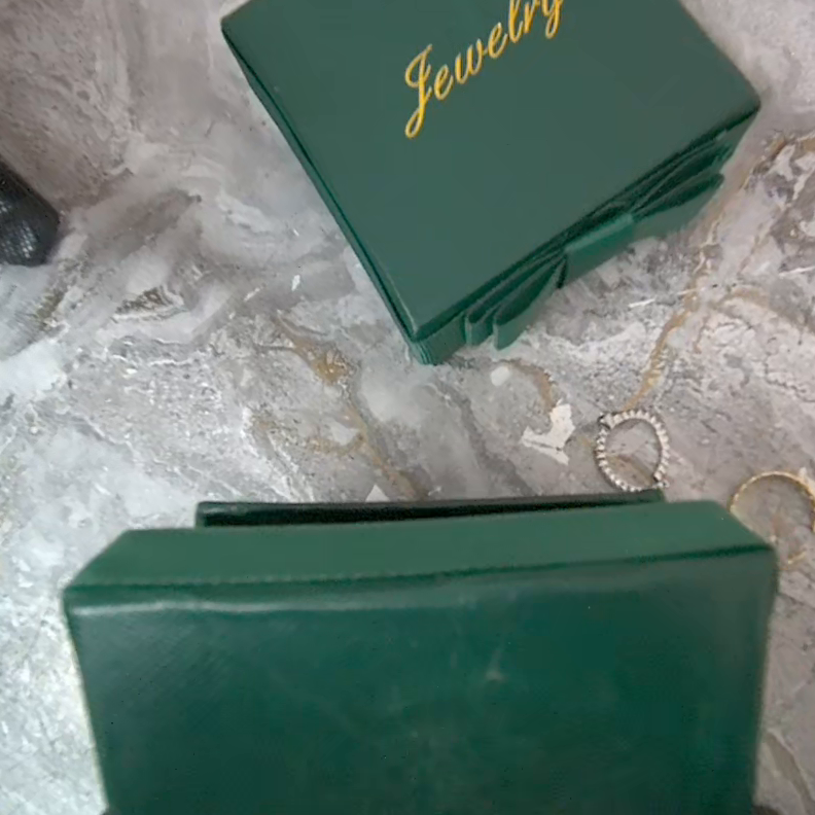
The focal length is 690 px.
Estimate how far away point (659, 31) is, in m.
0.145
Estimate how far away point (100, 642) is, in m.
0.075
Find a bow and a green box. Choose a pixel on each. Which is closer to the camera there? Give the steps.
Bow: at (602, 246), depth ≈ 14.5 cm
Green box: at (424, 753), depth ≈ 8.0 cm
Comparison: 8.0 < 14.5
Closer: green box
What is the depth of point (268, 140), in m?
0.190
